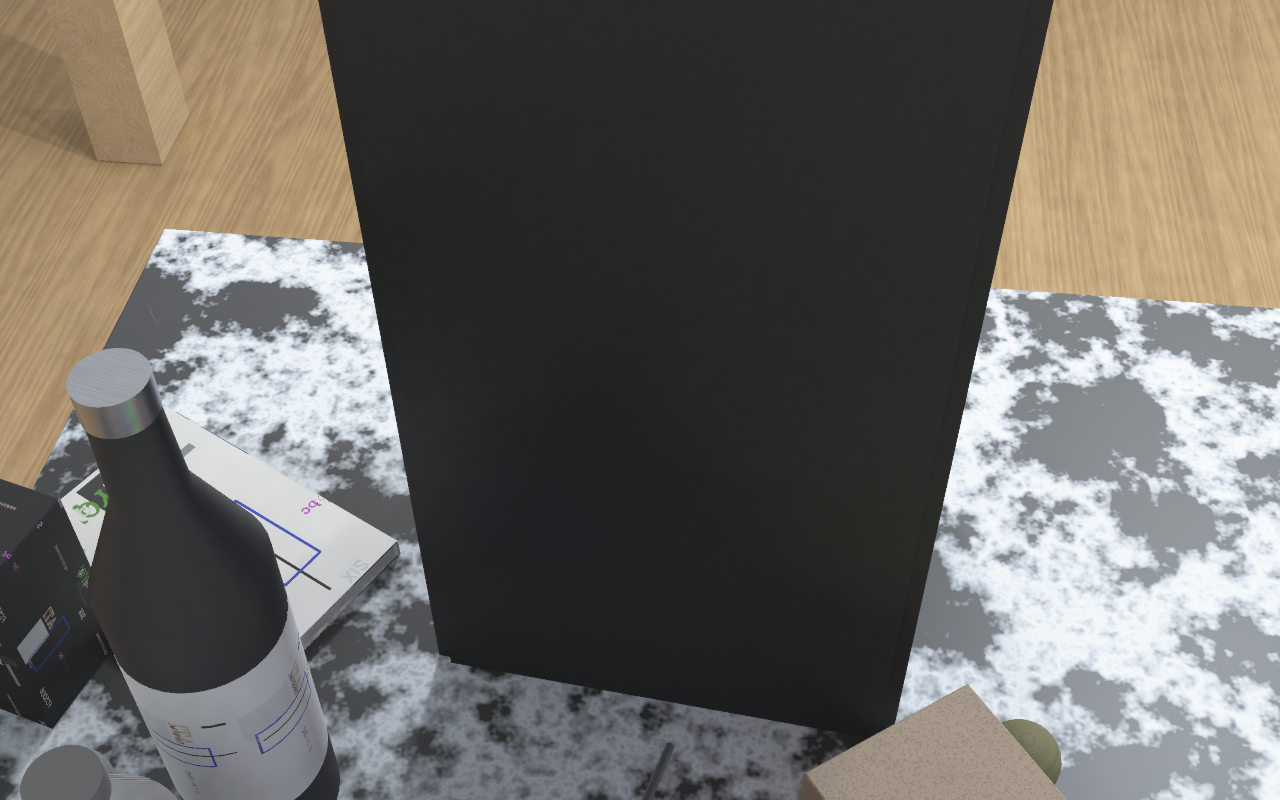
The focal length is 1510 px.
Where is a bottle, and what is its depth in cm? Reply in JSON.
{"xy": [195, 606], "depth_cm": 60.2}
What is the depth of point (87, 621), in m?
0.795
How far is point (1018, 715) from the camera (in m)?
0.793
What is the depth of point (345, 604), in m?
0.844
